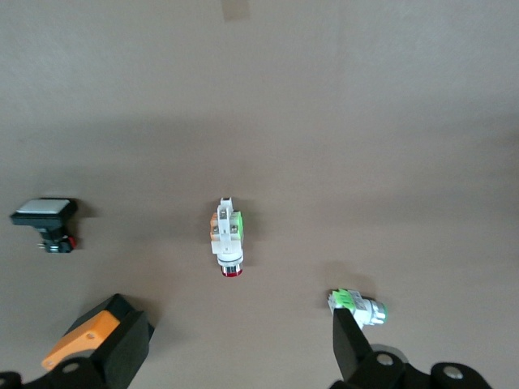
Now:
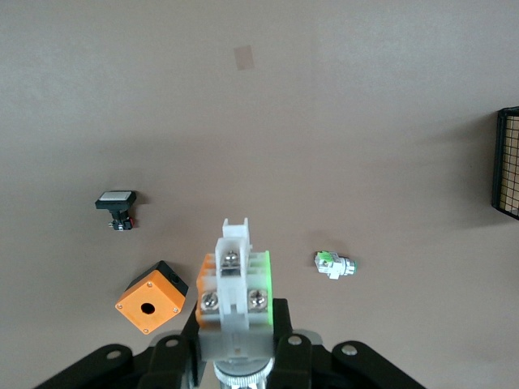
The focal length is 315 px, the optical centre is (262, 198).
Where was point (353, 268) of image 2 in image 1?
[382, 316]
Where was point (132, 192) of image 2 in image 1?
[71, 201]
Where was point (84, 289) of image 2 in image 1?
[12, 328]
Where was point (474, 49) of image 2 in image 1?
out of view
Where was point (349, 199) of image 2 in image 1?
[381, 220]
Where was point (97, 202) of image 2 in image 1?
[15, 215]
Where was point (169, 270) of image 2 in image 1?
[127, 307]
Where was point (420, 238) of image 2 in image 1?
[477, 276]
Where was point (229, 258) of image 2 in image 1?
moved
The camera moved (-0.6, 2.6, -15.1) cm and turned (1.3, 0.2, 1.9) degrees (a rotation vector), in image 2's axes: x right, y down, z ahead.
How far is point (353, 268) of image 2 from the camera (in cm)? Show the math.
In image 1: (382, 316)
Lens distortion: small
Without the rotation = (382, 316) rotated by (-1.3, -0.2, -1.9) degrees = (386, 320)
Disparity in y = 320 - 268 = 52 px
Pixels from centre = 320 - 198 = 122 px
Depth = (focal length · move down - pixels from centre · move ahead) / disparity = (315 · 2.6 - 122 · (-15.1)) / 52 = (819 - (-1842.2)) / 52 = 2661.2 / 52 = 51.2 cm
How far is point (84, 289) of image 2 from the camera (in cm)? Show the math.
In image 1: (12, 328)
Lens distortion: small
Without the rotation = (12, 328) rotated by (-1.3, -0.2, -1.9) degrees = (12, 345)
Disparity in x = 12 - 84 = -72 px
Pixels from centre = 12 - 262 = -250 px
Depth = (focal length · move right - pixels from centre · move ahead) / disparity = (315 · (-0.6) - (-250) · (-15.1)) / (-72) = (-189 - 3775) / (-72) = -3964 / (-72) = 55.1 cm
